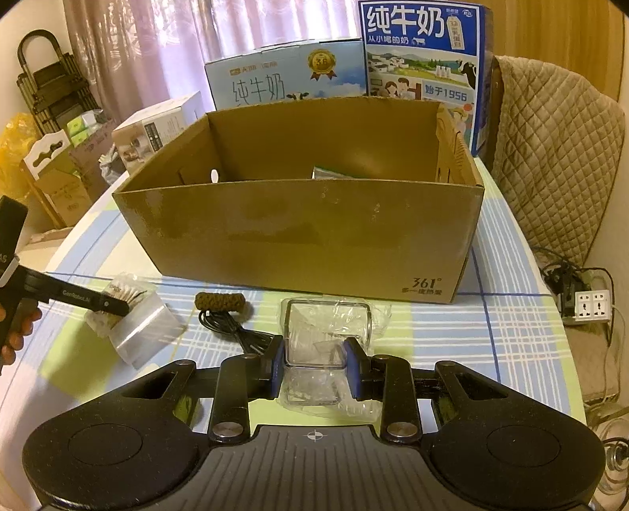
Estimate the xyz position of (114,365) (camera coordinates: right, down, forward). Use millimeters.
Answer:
(-214, 113, 249)

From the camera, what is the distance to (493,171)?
1.745ft

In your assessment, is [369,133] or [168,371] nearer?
[168,371]

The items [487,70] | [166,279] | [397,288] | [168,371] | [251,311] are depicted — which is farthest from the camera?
[487,70]

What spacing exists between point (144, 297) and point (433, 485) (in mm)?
313

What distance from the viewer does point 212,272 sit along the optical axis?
0.302m

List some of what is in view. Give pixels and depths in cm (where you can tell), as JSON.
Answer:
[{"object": "clear plastic box", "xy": [327, 323]}, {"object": "open cardboard box", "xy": [307, 236], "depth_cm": 23.2}, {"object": "cotton swab bag", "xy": [130, 291], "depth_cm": 28.5}, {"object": "quilted chair", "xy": [553, 148], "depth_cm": 46.1}, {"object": "flat clear pouch", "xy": [144, 328]}, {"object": "black cable", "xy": [236, 331]}]

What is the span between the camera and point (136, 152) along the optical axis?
52.4cm

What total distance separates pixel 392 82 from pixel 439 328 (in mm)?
440

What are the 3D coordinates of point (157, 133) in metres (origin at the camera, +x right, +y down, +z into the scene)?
(-0.315, -0.250, 0.502)

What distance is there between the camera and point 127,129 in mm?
484

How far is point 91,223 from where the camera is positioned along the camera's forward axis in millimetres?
475

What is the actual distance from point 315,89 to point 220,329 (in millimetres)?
415

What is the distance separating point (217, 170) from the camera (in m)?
0.436

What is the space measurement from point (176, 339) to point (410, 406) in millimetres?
266

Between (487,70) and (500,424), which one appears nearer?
(500,424)

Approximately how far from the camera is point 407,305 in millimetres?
265

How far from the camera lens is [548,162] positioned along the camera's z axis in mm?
486
